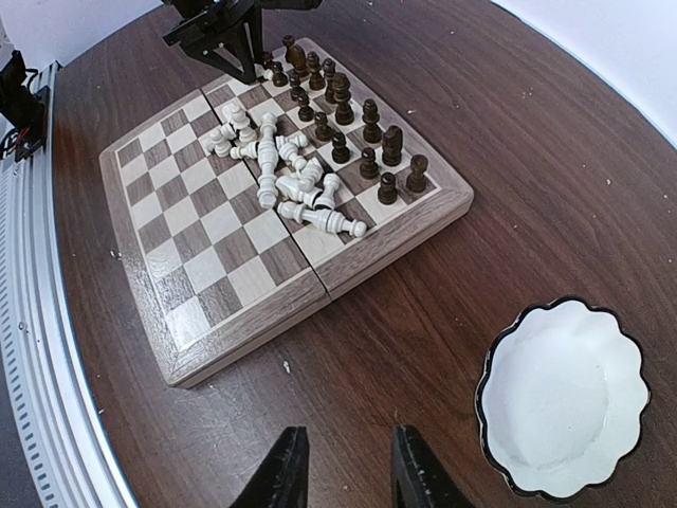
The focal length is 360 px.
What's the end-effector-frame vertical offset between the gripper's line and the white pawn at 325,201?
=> Up by 15mm
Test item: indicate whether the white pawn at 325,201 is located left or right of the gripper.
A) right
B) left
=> B
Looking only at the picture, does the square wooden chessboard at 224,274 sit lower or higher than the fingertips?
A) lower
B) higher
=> B
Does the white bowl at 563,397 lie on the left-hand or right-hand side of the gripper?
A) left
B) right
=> B
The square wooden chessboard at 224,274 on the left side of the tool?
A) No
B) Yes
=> B
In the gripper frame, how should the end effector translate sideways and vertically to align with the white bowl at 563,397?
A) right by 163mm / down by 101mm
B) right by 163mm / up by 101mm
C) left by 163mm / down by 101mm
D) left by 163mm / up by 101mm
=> A
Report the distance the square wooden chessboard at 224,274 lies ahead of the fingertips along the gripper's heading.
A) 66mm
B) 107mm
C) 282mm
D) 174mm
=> D
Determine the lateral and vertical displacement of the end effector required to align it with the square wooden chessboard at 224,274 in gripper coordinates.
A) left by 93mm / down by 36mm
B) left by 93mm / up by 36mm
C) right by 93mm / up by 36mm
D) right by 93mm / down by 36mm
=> A
